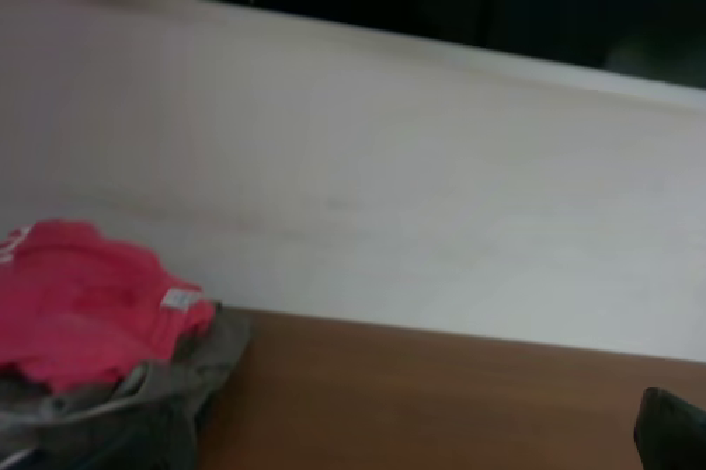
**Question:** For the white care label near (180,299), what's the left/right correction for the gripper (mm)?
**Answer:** 229 millimetres to the left

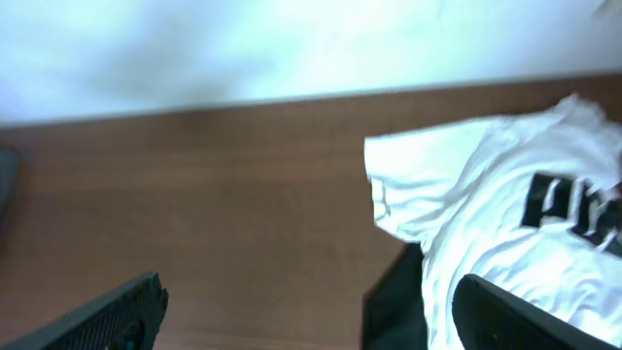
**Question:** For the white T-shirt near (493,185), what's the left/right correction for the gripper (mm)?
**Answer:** 258 millimetres to the right

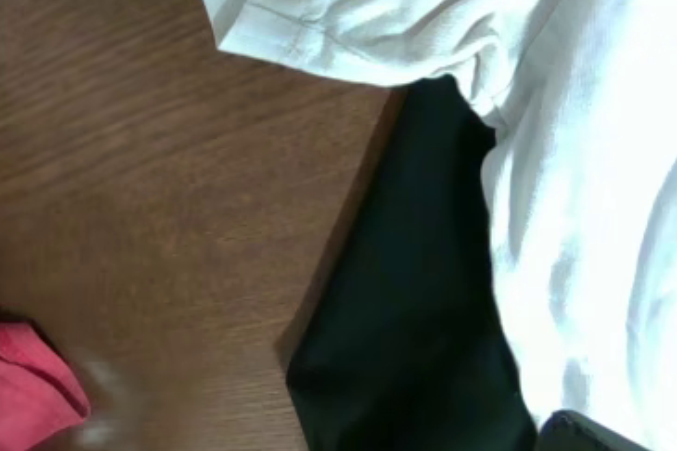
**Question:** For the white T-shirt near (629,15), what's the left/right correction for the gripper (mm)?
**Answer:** 79 millimetres to the right

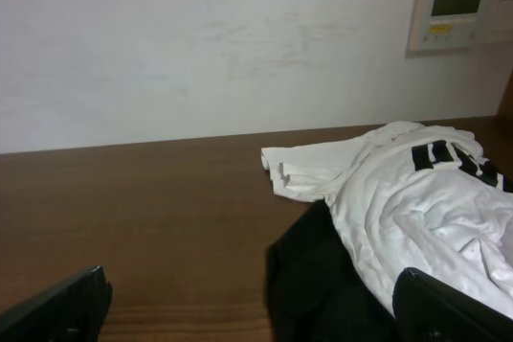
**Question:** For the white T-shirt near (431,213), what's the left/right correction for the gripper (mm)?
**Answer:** 191 millimetres to the right

